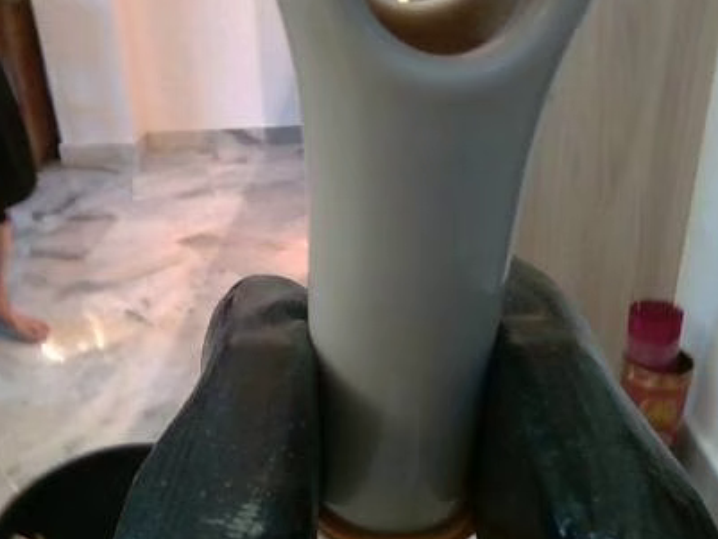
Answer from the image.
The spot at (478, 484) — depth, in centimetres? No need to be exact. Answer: 9 centimetres
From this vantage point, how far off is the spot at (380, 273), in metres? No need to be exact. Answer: 0.07 metres
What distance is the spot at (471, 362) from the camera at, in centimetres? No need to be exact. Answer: 8 centimetres
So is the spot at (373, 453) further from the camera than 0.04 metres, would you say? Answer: yes
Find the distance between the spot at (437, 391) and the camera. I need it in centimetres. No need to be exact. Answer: 8 centimetres
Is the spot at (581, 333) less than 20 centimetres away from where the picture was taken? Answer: yes
